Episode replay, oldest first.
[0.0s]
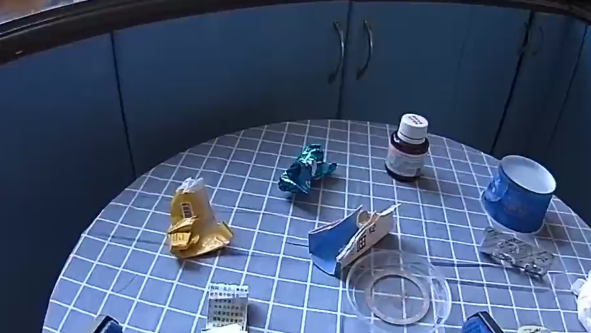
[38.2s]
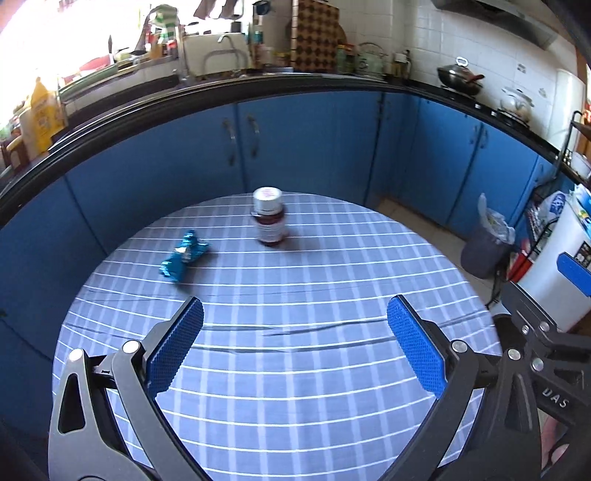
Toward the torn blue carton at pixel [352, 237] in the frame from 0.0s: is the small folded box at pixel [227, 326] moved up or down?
up
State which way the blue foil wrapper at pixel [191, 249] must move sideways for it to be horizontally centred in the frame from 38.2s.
right
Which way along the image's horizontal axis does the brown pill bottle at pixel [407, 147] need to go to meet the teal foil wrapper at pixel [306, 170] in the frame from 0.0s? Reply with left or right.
left
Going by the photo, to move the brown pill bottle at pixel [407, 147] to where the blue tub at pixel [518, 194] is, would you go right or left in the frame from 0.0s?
right
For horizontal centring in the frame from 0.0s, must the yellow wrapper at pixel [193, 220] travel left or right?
right
